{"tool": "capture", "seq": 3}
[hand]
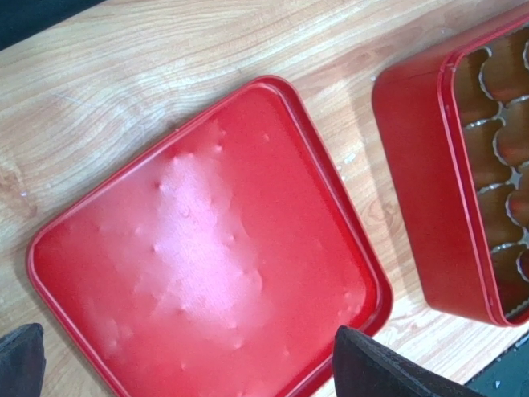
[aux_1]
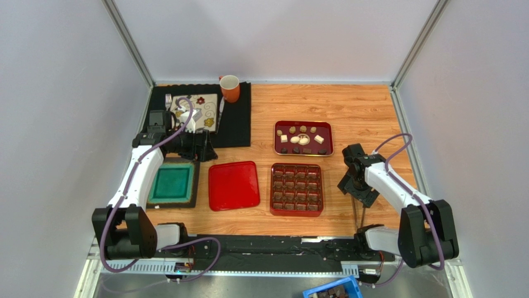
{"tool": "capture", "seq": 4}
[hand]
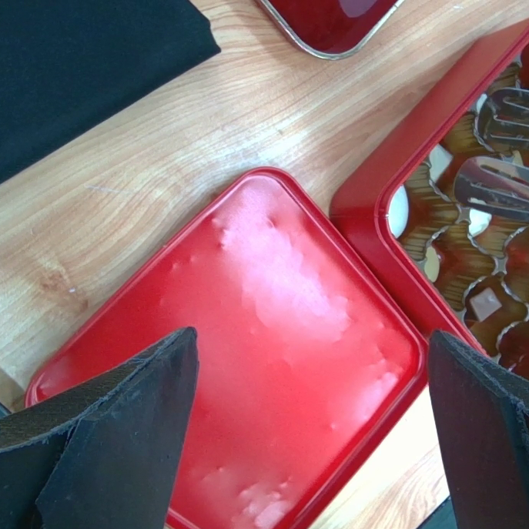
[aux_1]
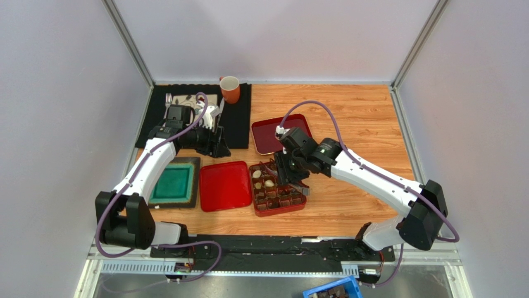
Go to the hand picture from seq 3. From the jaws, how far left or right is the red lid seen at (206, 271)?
Right: 0.9 centimeters
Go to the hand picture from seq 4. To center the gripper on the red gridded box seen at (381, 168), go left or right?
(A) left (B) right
B
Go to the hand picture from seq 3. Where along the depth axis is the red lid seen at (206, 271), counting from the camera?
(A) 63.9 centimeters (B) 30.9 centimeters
B
